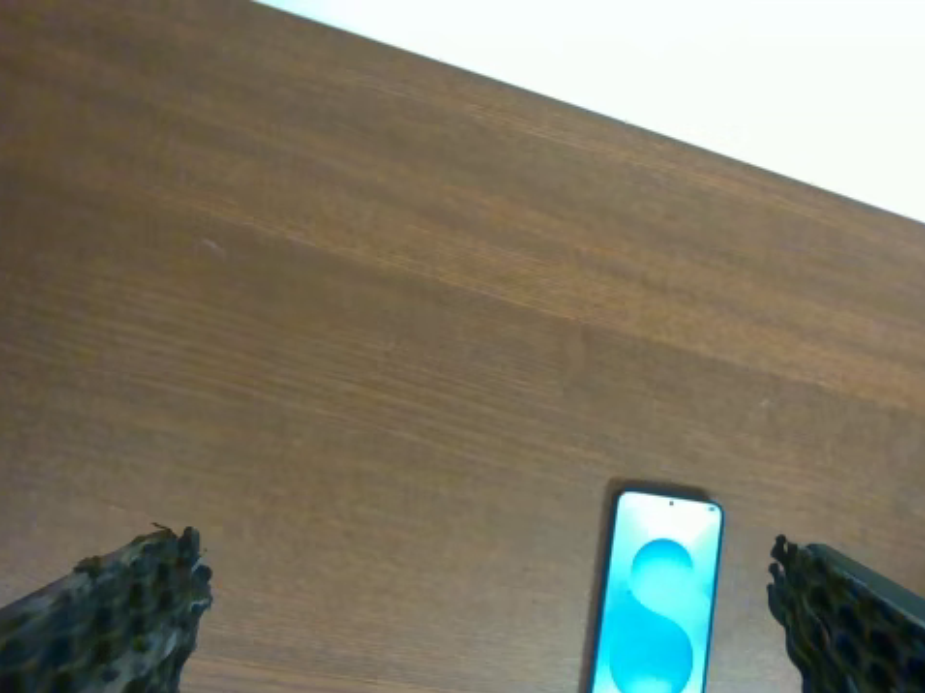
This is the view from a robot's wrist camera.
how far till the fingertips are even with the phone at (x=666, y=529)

9.7 in

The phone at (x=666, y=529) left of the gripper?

no

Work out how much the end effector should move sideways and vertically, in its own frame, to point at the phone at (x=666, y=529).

4.2 in right and 8.4 in down

